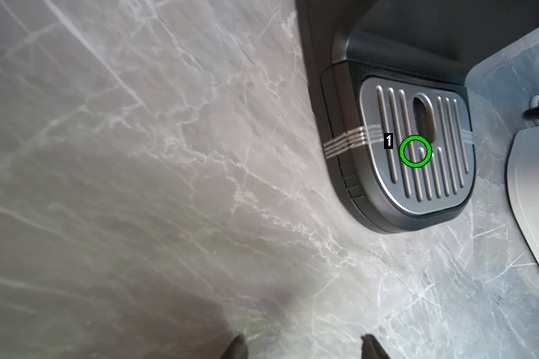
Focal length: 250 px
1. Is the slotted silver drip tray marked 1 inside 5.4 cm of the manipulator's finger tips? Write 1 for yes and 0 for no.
0
